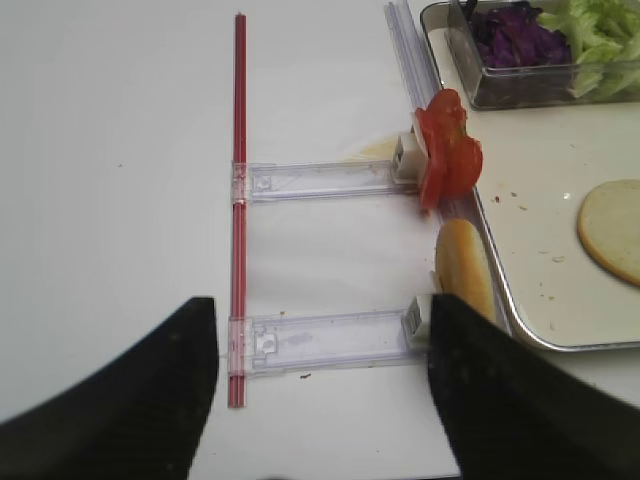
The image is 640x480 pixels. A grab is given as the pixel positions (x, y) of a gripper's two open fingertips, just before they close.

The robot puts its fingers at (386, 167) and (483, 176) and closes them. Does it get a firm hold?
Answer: Yes

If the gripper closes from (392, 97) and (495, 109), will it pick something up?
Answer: No

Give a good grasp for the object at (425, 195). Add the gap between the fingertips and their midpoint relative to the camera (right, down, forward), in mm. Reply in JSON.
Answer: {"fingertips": [[394, 134], [487, 178]], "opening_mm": 81, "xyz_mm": [93, -48, 387]}

